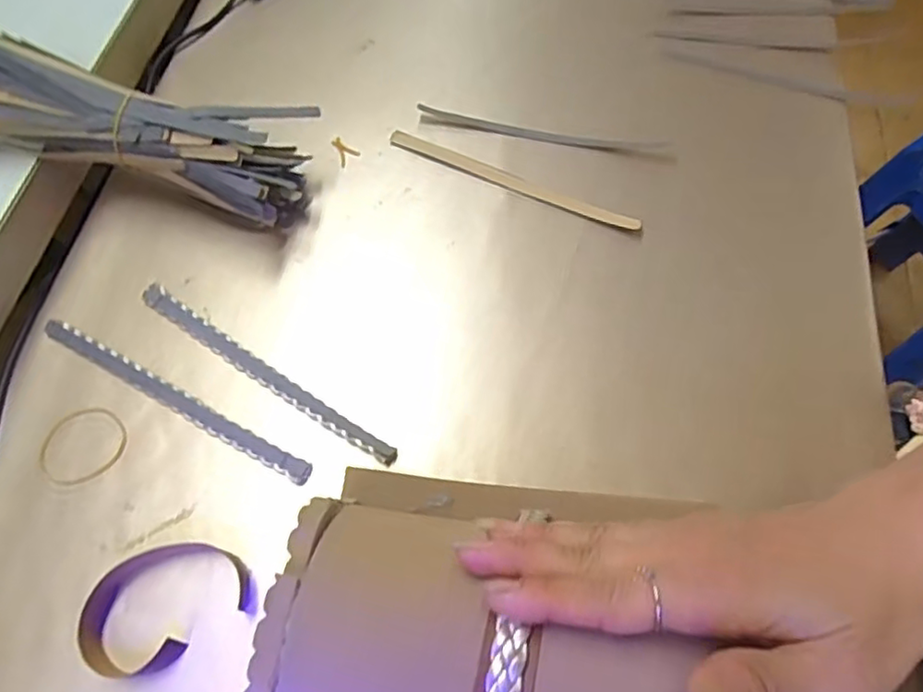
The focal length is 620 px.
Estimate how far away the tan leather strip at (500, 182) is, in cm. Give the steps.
Endpoints: (390, 137), (642, 230)
Physical span ~ 19.0 cm
Span in pixels = sqrt((642 - 390)**2 + (230 - 137)**2) = 269 px
Depth = focal length * physical span / span in pixels = 620 * 19.0 / 269 = 43.8 cm
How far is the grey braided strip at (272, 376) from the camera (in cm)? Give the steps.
Endpoints: (145, 291), (394, 462)
Physical span ~ 18.3 cm
Span in pixels = sqrt((394 - 145)**2 + (462 - 291)**2) = 302 px
Depth = focal length * physical span / span in pixels = 620 * 18.3 / 302 = 37.6 cm
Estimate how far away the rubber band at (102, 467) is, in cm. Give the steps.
Endpoints: (40, 446), (126, 446)
Physical span ~ 5.0 cm
Span in pixels = 126 - 40 = 86 px
Depth = focal length * physical span / span in pixels = 620 * 5.0 / 86 = 36.0 cm
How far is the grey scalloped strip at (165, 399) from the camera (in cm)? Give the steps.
Endpoints: (46, 325), (309, 478)
Physical span ~ 18.2 cm
Span in pixels = sqrt((309 - 46)**2 + (478 - 325)**2) = 304 px
Depth = focal length * physical span / span in pixels = 620 * 18.2 / 304 = 37.1 cm
